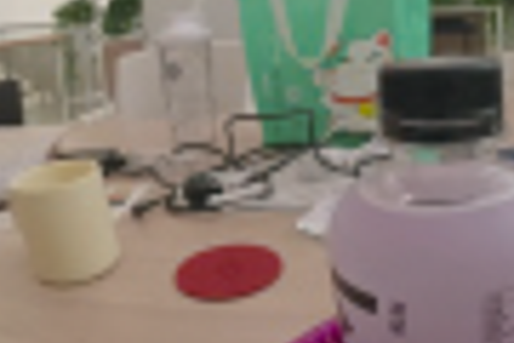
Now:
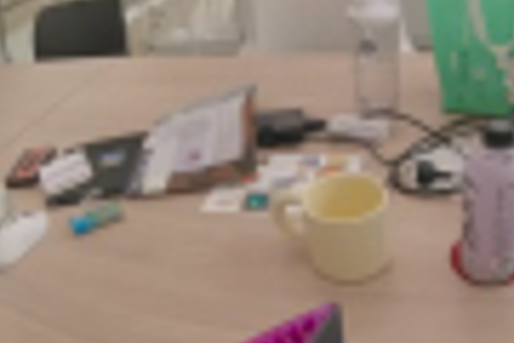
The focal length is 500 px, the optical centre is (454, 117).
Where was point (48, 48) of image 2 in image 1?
out of view
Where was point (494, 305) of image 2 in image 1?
[194, 321]
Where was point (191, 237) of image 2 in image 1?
out of view
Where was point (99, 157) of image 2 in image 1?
out of view
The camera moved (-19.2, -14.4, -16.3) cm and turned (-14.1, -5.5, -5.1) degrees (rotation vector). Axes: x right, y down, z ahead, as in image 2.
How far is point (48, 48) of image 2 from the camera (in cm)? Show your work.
In image 1: out of view, so can't triangulate
Depth ≈ 138.9 cm
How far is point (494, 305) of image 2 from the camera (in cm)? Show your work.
In image 1: (194, 321)
Lens distortion: too large to triangulate
Depth ≈ 48.2 cm
